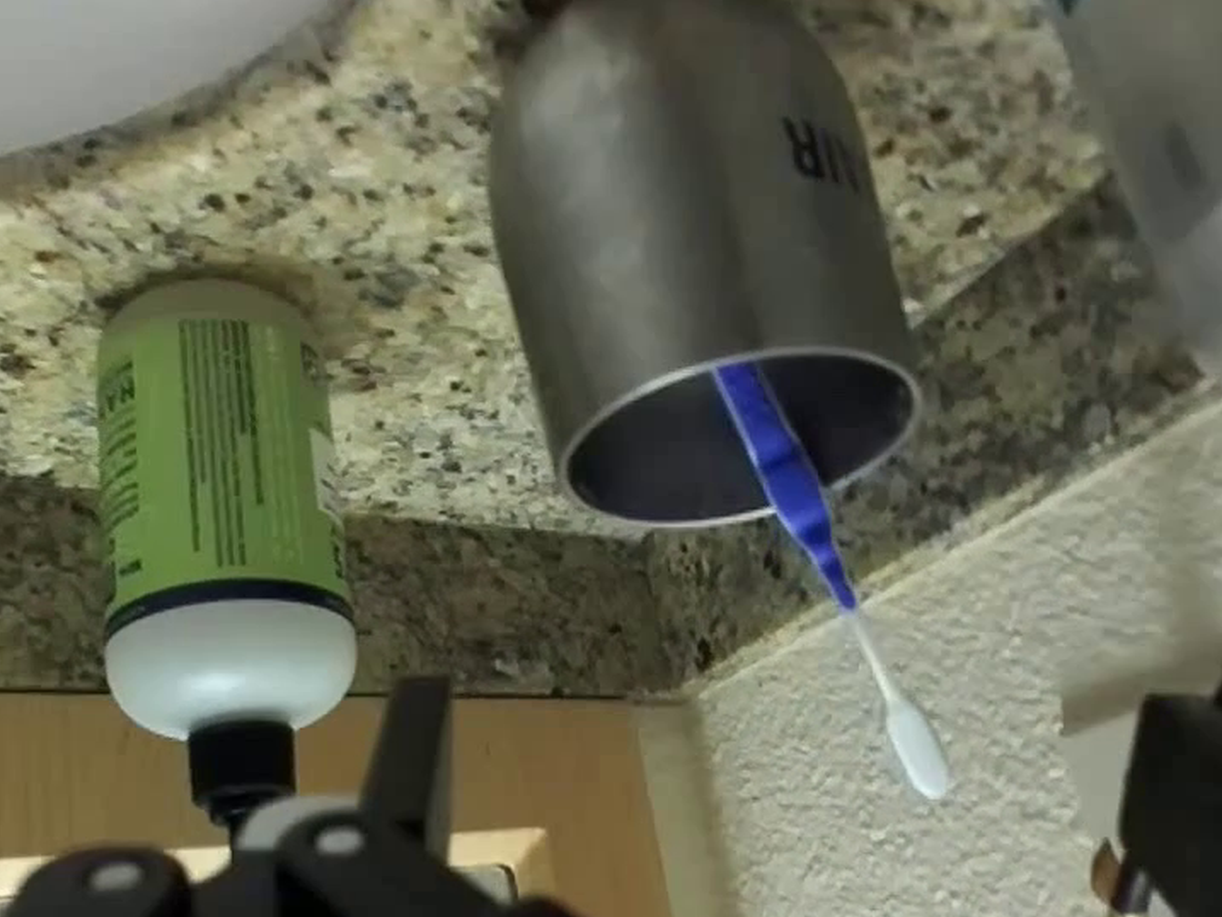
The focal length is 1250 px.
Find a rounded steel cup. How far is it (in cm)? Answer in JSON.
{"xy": [691, 219], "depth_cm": 25.8}
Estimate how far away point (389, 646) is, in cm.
50.7
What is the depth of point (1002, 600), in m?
0.440
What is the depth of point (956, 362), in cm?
44.5
